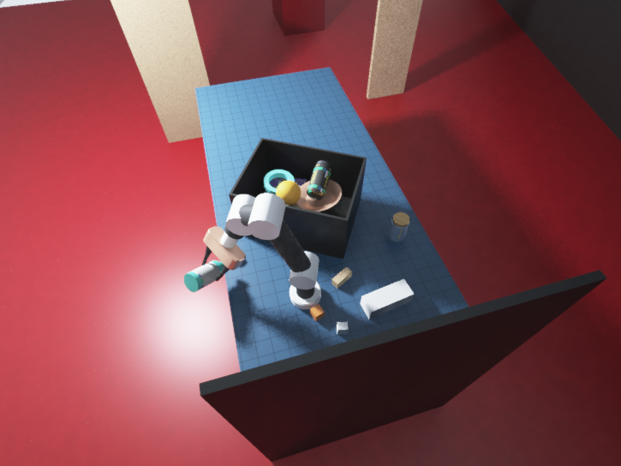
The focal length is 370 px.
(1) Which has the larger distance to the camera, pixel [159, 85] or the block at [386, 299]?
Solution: pixel [159, 85]
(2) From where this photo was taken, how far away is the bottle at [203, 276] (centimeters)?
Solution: 112
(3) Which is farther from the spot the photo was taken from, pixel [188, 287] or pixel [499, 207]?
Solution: pixel [499, 207]
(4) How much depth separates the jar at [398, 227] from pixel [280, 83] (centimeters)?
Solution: 71
